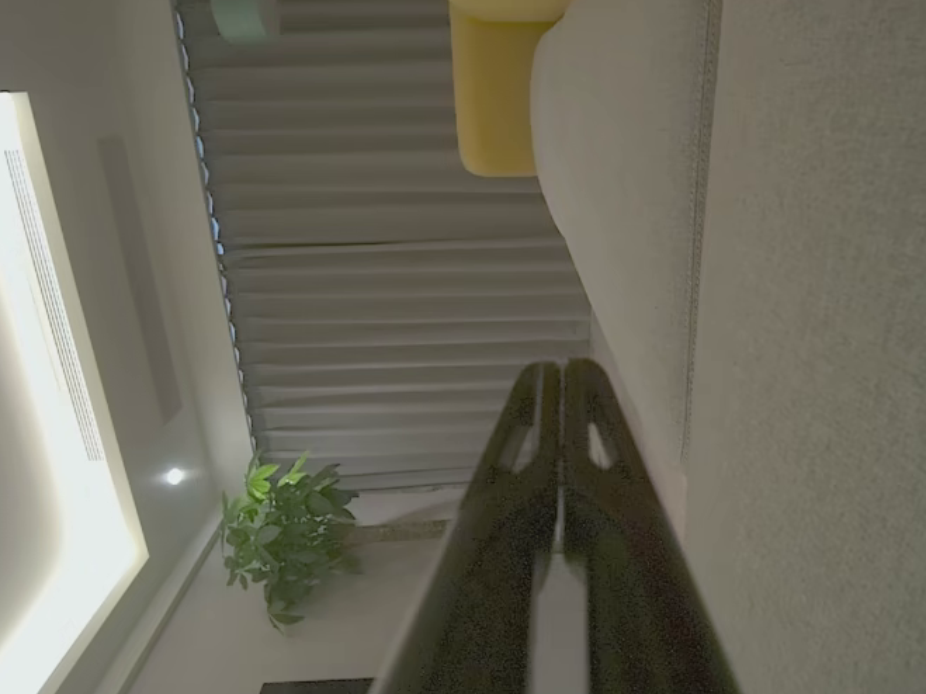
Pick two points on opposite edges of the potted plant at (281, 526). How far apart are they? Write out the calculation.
Real size ~ 62.5 cm
Edges: (245, 493), (335, 574)
Size in pixels = sqrt((335 - 245)**2 + (574 - 493)**2) = 121 px
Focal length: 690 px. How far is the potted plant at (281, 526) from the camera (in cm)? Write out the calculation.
Depth = focal length * real size / size in pixels = 690 * 62.5 / 121 = 356.4 cm
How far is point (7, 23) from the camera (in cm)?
252.9
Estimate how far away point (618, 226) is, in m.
0.735
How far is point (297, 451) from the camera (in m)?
4.177
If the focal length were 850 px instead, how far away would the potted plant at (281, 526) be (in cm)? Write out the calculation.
Depth = focal length * real size / size in pixels = 850 * 62.5 / 121 = 439.0 cm
